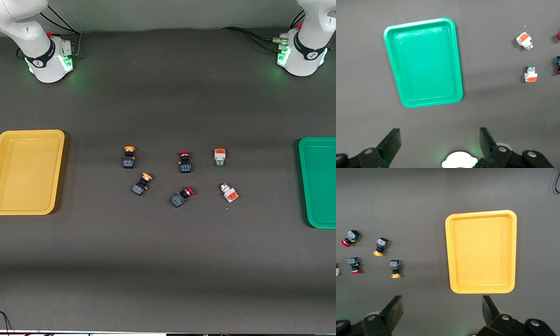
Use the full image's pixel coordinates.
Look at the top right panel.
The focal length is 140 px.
<question>Is the fingertip distance to the green tray seen at 427,63 shorter than 83 centimetres?</question>
<answer>yes</answer>
